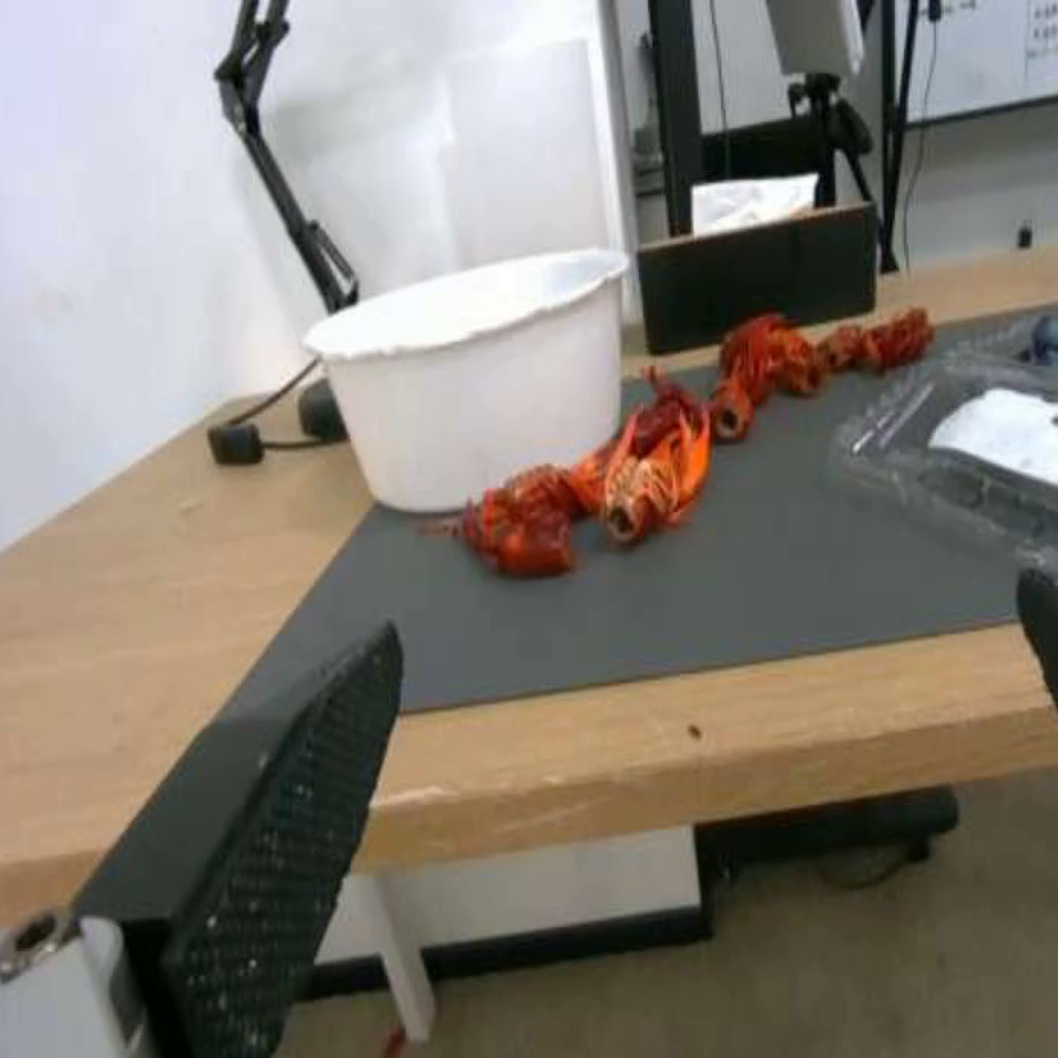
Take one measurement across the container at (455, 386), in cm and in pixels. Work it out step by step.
Real span ~ 18.3 cm
Edges: (348, 429), (619, 322)
Span in pixels = sqrt((619 - 348)**2 + (429 - 322)**2) = 291 px
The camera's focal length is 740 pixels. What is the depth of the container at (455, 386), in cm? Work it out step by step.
Depth = focal length * real span / span in pixels = 740 * 18.3 / 291 = 46.5 cm
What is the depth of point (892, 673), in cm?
28.4
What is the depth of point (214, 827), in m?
0.078
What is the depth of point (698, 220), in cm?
74.5
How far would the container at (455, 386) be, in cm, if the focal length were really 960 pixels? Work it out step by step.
Depth = focal length * real span / span in pixels = 960 * 18.3 / 291 = 60.4 cm
